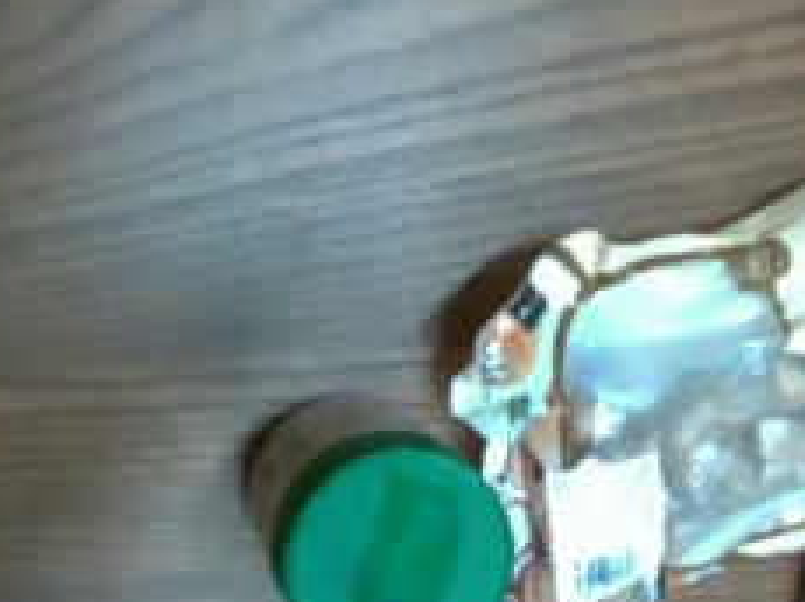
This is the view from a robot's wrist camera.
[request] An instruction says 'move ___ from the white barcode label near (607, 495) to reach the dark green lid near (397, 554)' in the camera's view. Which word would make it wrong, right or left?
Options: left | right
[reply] right
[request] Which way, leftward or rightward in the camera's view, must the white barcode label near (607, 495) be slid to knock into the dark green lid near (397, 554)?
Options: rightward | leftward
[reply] leftward
